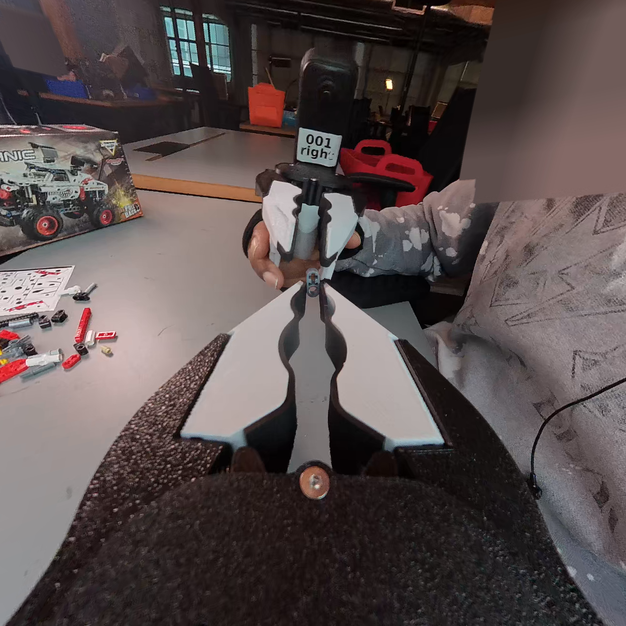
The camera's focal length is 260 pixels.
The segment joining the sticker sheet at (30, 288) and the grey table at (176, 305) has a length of 18.0 cm.
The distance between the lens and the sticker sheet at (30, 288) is 33.0 cm.
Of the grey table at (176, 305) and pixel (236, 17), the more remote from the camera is pixel (236, 17).
